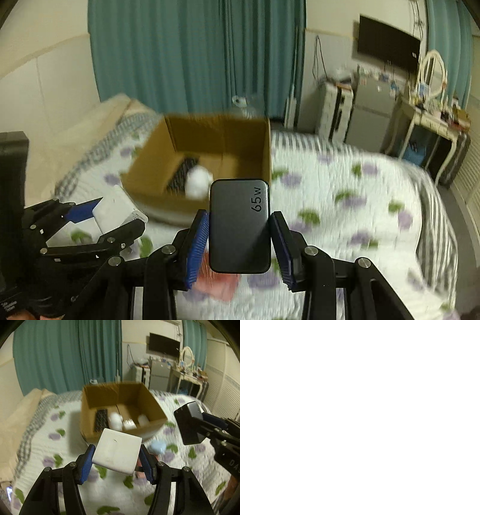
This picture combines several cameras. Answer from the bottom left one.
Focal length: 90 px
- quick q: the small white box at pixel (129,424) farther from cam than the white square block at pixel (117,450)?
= Yes.
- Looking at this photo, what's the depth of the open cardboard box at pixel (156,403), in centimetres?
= 26
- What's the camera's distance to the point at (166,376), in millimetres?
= 1425
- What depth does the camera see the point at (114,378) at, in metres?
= 1.98
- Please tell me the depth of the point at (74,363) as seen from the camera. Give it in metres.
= 1.40
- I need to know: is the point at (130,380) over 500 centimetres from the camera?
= No.
